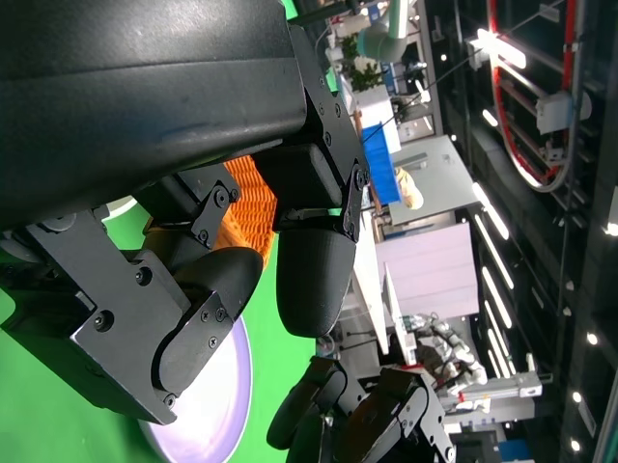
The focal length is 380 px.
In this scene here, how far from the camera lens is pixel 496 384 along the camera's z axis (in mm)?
2571

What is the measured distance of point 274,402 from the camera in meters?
0.558

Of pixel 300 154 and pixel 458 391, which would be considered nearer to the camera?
pixel 300 154

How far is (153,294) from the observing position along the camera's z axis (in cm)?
8.7

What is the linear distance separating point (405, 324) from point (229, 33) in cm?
310.1

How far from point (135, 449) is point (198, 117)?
331mm

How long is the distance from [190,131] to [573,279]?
4.962 metres

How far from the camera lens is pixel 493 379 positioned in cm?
259.7

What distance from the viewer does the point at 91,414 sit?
0.889 ft

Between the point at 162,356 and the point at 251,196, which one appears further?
the point at 251,196

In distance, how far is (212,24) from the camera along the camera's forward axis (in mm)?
70

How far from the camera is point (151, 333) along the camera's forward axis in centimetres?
8.7

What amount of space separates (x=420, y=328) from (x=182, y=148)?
9.686ft

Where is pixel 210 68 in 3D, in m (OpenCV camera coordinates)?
(-0.019, -0.030, 0.069)

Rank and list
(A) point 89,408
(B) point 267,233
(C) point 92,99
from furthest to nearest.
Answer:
(B) point 267,233, (A) point 89,408, (C) point 92,99

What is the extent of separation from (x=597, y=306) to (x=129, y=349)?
4.614 m

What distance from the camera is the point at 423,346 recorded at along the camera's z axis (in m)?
2.730

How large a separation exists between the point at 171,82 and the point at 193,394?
383 millimetres

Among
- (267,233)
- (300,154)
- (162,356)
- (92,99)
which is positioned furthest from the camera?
(267,233)

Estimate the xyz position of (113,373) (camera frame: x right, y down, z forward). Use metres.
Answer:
(-0.042, 0.029, 0.078)

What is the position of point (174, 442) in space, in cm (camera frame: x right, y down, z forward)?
(-12.4, 18.4, 32.8)

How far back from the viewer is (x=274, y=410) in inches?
21.73

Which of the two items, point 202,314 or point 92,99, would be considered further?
point 202,314
